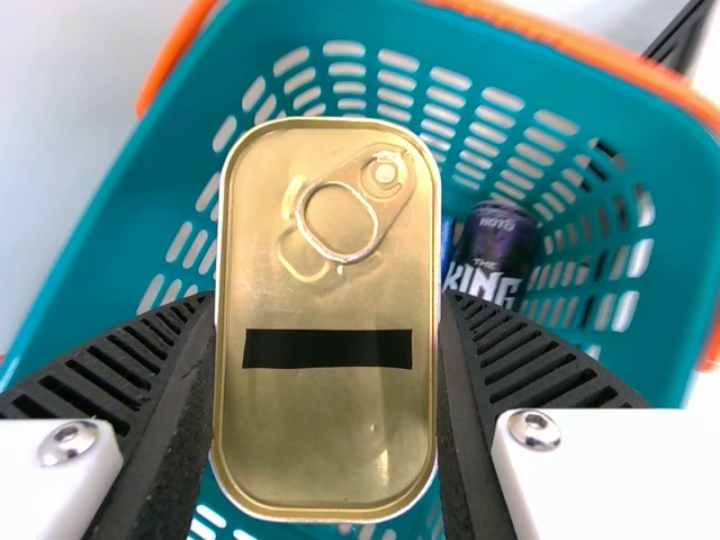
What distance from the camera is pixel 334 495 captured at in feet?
0.360

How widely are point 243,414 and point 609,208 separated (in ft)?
0.806

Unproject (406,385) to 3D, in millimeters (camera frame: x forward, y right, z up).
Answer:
(112, 12, -31)

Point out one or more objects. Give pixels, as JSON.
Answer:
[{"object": "black band", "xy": [325, 348]}, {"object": "pull ring", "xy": [339, 223]}]

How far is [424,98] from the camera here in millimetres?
293

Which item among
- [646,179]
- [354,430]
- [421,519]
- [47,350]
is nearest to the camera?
[354,430]

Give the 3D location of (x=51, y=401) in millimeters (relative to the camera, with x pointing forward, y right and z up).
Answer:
(76, -54, -24)

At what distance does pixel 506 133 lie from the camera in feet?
0.941

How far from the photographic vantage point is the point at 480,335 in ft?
0.341

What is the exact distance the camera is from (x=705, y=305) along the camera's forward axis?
17.2 cm

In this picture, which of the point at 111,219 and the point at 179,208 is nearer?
the point at 111,219

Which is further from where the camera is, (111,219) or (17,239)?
(17,239)

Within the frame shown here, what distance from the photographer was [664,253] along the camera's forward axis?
20.5cm

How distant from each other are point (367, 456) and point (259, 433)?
28 mm

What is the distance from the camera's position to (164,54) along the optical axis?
20.0 cm

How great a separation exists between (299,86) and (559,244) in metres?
0.215

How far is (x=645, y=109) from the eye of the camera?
21.3 cm

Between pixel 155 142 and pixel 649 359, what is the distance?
238 mm
